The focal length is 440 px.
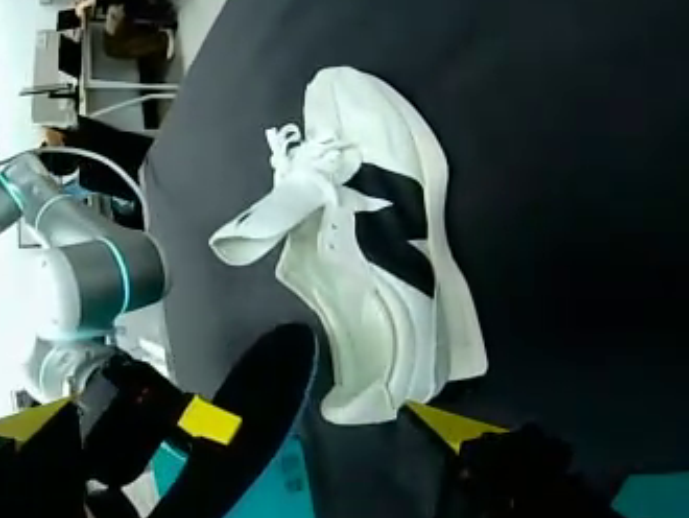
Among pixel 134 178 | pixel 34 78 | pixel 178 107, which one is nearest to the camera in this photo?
pixel 178 107

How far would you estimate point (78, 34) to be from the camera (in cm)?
278.0

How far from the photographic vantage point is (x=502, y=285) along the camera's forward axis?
304 mm

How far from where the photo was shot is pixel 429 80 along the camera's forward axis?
331mm

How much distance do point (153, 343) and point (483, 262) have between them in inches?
108.84

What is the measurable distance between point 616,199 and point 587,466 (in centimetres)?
17.2

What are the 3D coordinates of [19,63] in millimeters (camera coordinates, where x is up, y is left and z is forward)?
(1687, 2652, 2710)

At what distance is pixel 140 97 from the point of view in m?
3.04

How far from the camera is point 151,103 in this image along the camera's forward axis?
3.29 metres

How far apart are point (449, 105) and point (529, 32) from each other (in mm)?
89

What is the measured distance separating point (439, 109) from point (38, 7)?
173.22 inches

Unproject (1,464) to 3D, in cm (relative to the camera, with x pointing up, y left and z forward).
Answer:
(-4.2, 6.4, 6.0)

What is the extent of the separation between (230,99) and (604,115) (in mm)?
531

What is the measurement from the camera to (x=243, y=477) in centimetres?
24.4

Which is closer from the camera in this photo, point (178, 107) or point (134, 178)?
point (178, 107)

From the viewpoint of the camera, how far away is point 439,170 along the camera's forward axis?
0.32 meters

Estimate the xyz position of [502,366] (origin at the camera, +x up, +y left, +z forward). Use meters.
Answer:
(-0.078, -0.119, 0.306)

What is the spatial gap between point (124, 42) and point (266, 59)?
3.08 m

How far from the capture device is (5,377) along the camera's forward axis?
90.38 inches

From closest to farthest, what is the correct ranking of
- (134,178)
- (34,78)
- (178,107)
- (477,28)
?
(477,28), (178,107), (134,178), (34,78)

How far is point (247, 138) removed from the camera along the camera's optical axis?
585mm

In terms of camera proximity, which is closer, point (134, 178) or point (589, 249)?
point (589, 249)

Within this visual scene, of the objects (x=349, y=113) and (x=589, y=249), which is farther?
(x=349, y=113)
